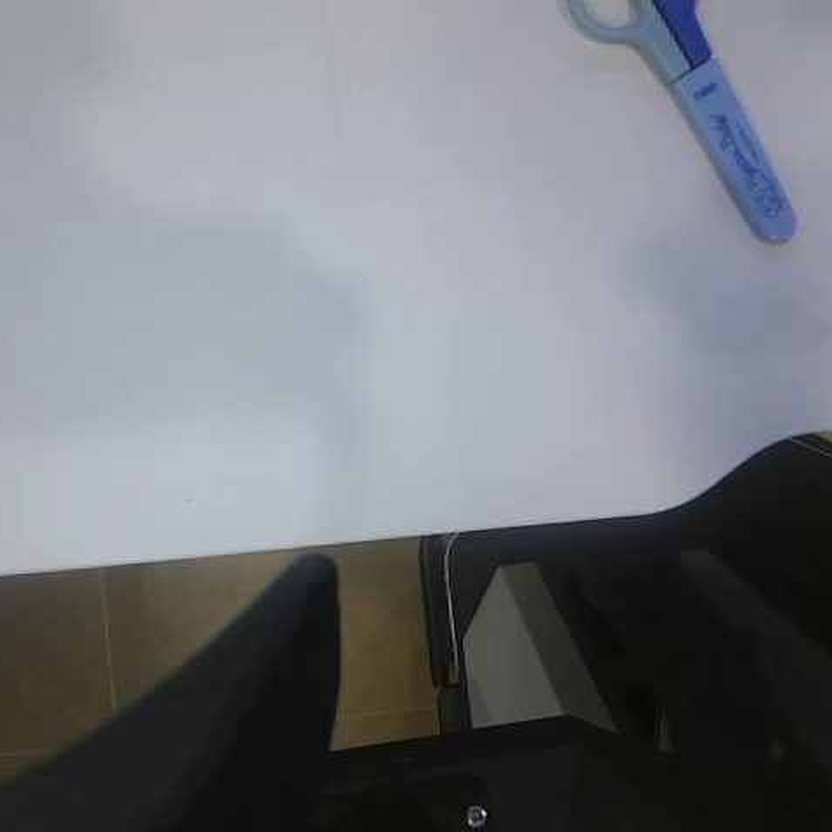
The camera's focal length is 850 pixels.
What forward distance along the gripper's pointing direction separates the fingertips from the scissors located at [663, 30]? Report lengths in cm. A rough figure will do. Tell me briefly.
Roughly 22 centimeters.
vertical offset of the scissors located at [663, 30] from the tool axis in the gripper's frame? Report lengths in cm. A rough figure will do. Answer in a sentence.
The gripper should go 8 centimeters up.
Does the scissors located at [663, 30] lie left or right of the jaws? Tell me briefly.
Right, judging by the image.
